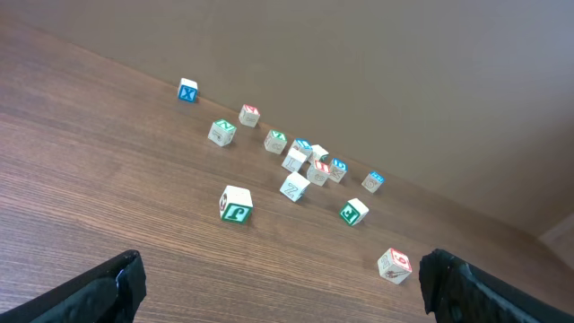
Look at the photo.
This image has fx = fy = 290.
Suppose the left side of the image were blacked out. Would the small wooden cube seen at (395, 269) be hidden?
Options: no | yes
no
Taking max over x of the image's centre point and the small wooden cube seen at (395, 269), which would be picked, the centre or the object?
Options: the centre | the object
the object
To crop the small wooden cube seen at (395, 269) out of the photo while keeping the red-faced cube seen at (317, 171), which edge should you trim from: bottom or top?
Options: top | bottom
bottom
